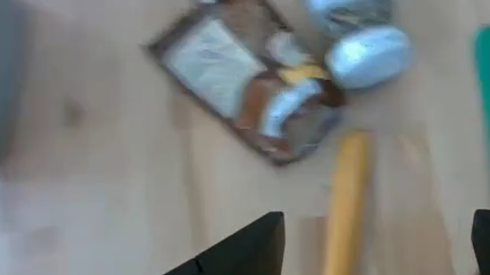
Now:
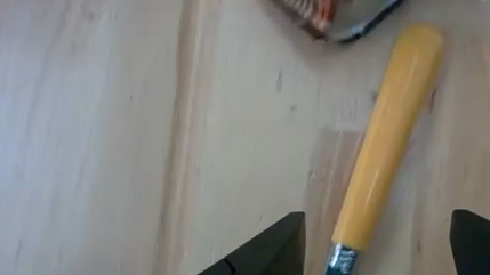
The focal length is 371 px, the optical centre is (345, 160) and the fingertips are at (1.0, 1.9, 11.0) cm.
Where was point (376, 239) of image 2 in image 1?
out of view
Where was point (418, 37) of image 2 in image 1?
[354, 137]
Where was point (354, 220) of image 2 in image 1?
out of view
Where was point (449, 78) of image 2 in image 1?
[379, 162]
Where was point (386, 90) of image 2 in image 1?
[339, 178]
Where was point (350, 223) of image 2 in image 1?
out of view
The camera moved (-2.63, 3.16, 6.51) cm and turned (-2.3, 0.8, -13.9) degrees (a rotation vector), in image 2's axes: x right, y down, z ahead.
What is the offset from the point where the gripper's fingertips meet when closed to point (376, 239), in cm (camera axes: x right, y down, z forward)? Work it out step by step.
Same point in image 1: out of view, so can't triangulate
Depth by eye ≈ 14.7 cm
Right of the camera = (x − centre x) × depth / focal length = (376 − 345) × 14.7 / 371 = 1.2 cm
Down from the camera = (y − centre y) × depth / focal length = (239 − 160) × 14.7 / 371 = 3.1 cm
Offset = (right, down, depth) − fingertips = (1.2, 3.1, 14.7) − (1.0, 1.9, 11.0) = (0.2, 1.2, 3.7) cm
Between the fingers? no
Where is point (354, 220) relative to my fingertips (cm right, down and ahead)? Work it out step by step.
Same point in image 1: out of view, so can't triangulate
Depth by eye ≈ 13.8 cm
Right of the camera = (x − centre x) × depth / focal length = (354 − 345) × 13.8 / 371 = 0.3 cm
Down from the camera = (y − centre y) × depth / focal length = (220 − 160) × 13.8 / 371 = 2.2 cm
Offset = (right, down, depth) − fingertips = (0.3, 2.2, 13.8) − (1.0, 1.9, 11.0) = (-0.7, 0.3, 2.8) cm
Between the fingers? no
